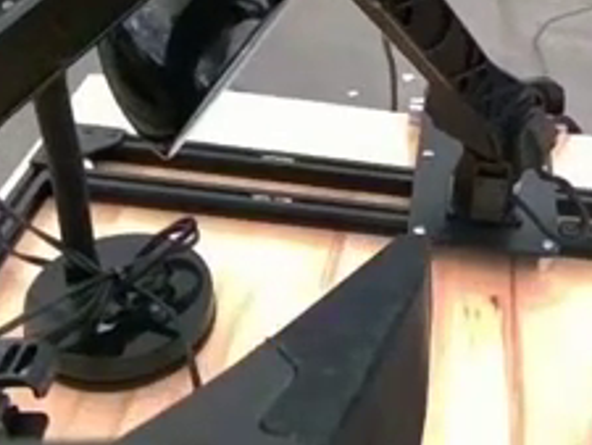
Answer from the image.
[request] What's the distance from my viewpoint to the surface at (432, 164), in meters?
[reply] 0.749 meters
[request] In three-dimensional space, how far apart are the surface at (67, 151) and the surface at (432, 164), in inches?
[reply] 12.3 inches
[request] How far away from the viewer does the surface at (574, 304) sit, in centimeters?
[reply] 66.1 centimeters
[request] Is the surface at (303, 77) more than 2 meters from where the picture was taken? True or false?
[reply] True
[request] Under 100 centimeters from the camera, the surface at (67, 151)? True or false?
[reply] True
